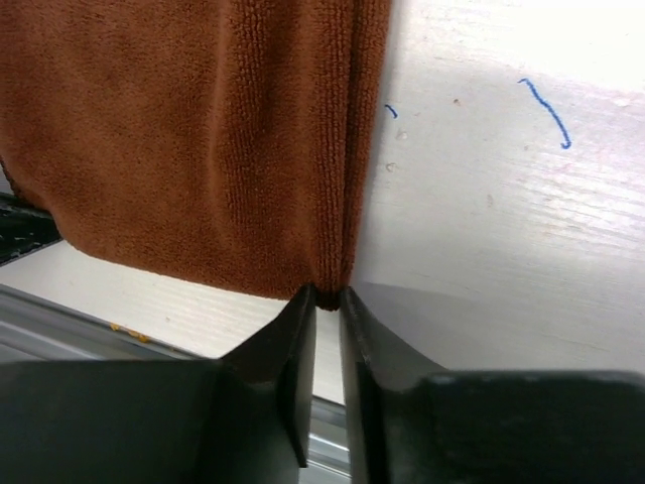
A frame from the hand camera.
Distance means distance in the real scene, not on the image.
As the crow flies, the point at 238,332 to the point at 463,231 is 0.111 m.
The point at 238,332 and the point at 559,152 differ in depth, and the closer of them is the point at 559,152.
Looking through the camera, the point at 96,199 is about 0.162 m away.
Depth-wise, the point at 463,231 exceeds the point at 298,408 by 0.051 m.
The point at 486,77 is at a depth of 0.115 m.
